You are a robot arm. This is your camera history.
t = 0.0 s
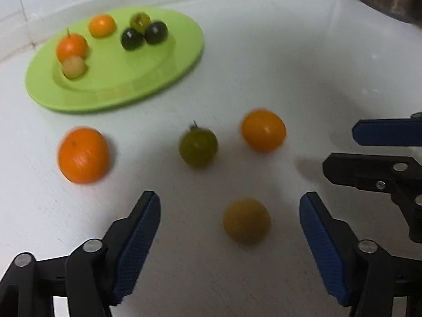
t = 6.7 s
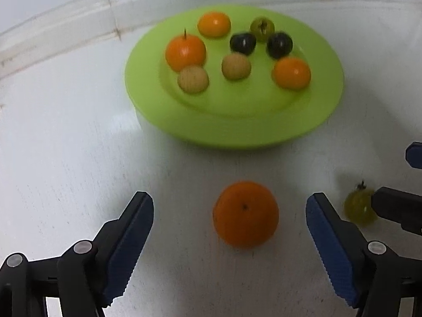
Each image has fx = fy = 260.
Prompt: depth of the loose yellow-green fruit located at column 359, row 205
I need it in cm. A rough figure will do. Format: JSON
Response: {"answer_cm": 15}

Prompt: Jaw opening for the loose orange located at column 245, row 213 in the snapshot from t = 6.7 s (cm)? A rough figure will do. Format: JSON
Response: {"answer_cm": 4}

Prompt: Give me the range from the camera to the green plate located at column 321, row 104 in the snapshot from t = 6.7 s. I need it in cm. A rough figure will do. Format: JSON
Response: {"answer_cm": 22}

